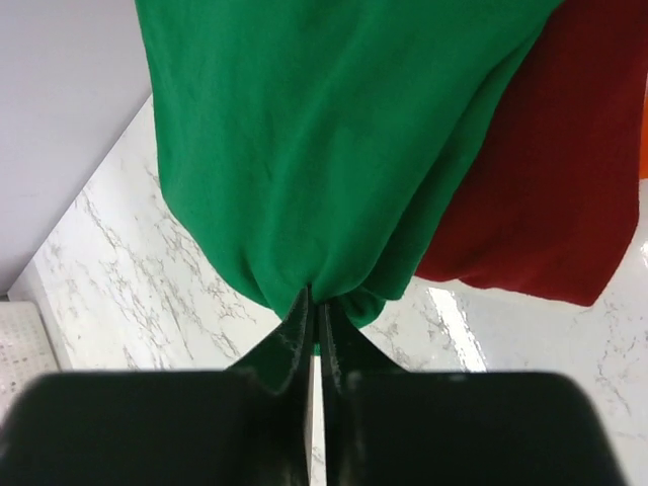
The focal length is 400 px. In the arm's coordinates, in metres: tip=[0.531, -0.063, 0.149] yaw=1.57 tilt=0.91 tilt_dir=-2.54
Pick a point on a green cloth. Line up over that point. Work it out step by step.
Green cloth: at (322, 124)
Going straight down, the gripper lands at: (439, 249)
Gap right in the picture ≈ 0.014 m (as if seen from straight overhead; perspective puts the point's pixel left of the landing spot)
Gap up in the picture ≈ 0.061 m
Picture right, in the arm's axes = (cos(yaw), sin(yaw)) = (cos(1.57), sin(1.57)) = (0.001, 1.000)
Picture up, in the arm's axes = (-sin(yaw), cos(yaw)) = (-1.000, 0.001)
Move = gap right × picture right + gap up × picture up = 0.014 × (0.001, 1.000) + 0.061 × (-1.000, 0.001) = (-0.061, 0.014) m
Target = tip + move = (0.531, -0.063) + (-0.061, 0.014) = (0.470, -0.049) m
Length of the move = √((-0.061)² + 0.014²) = 0.063 m
Lined up already (within 0.02 m)? 0.063 ≥ 0.02, so no
